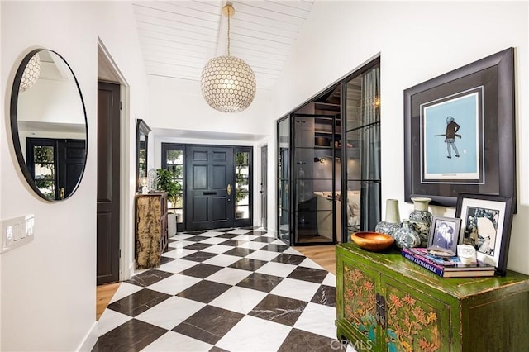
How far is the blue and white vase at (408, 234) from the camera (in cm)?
162.3
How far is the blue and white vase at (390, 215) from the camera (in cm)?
183.0
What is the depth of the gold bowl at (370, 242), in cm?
165.4
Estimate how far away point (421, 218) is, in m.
1.666
